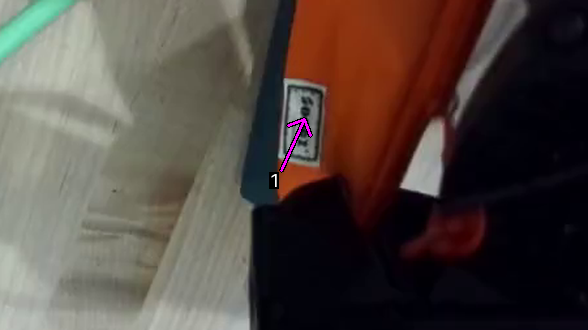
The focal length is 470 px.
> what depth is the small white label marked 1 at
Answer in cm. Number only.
19.5
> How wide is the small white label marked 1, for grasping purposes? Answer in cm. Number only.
1.7
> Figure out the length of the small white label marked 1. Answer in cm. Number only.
3.5
